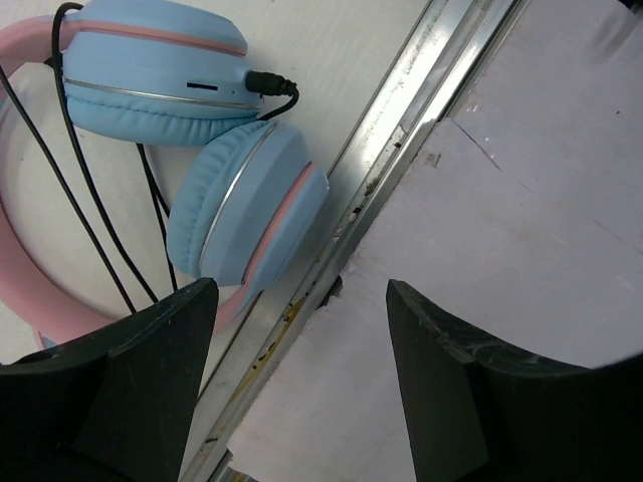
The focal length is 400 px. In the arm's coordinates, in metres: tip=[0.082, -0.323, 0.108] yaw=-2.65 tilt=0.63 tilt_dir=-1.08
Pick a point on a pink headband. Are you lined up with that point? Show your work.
Pink headband: at (27, 291)
Spot straight below the gripper: (307, 232)
Error right in the picture: about -0.171 m
Error up in the picture: about -0.034 m
Picture right, in the arm's axes = (cos(yaw), sin(yaw)) = (cos(-2.65), sin(-2.65)) = (-0.882, -0.472)
Picture up, in the arm's axes = (-sin(yaw), cos(yaw)) = (0.472, -0.882)
Move = error right * picture right + error up * picture up = -0.171 * (-0.882, -0.472) + (-0.034) * (0.472, -0.882) = (0.135, 0.111) m
Goal = tip + move = (0.082, -0.323) + (0.135, 0.111) = (0.217, -0.212) m
Distance to move = sqrt(0.135^2 + 0.111^2) = 0.175 m
Lined up (within 0.02 m)? 0.175 >= 0.02, so no
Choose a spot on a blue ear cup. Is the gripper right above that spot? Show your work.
Blue ear cup: at (131, 89)
Spot straight below the gripper: (307, 232)
Error right in the picture: about -0.063 m
Error up in the picture: about 0.072 m
Picture right, in the arm's axes = (cos(yaw), sin(yaw)) = (cos(-2.65), sin(-2.65)) = (-0.882, -0.472)
Picture up, in the arm's axes = (-sin(yaw), cos(yaw)) = (0.472, -0.882)
Move = error right * picture right + error up * picture up = -0.063 * (-0.882, -0.472) + 0.072 * (0.472, -0.882) = (0.090, -0.034) m
Goal = tip + move = (0.082, -0.323) + (0.090, -0.034) = (0.172, -0.357) m
Distance to move = sqrt(0.090^2 + (-0.034)^2) = 0.096 m
Lined up (within 0.02 m)? 0.096 >= 0.02, so no
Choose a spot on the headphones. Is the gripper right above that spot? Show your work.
Headphones: at (157, 69)
Spot straight below the gripper: (307, 232)
Error right in the picture: about -0.053 m
Error up in the picture: about 0.079 m
Picture right, in the arm's axes = (cos(yaw), sin(yaw)) = (cos(-2.65), sin(-2.65)) = (-0.882, -0.472)
Picture up, in the arm's axes = (-sin(yaw), cos(yaw)) = (0.472, -0.882)
Move = error right * picture right + error up * picture up = -0.053 * (-0.882, -0.472) + 0.079 * (0.472, -0.882) = (0.084, -0.045) m
Goal = tip + move = (0.082, -0.323) + (0.084, -0.045) = (0.166, -0.368) m
Distance to move = sqrt(0.084^2 + (-0.045)^2) = 0.095 m
Lined up (within 0.02 m)? 0.095 >= 0.02, so no
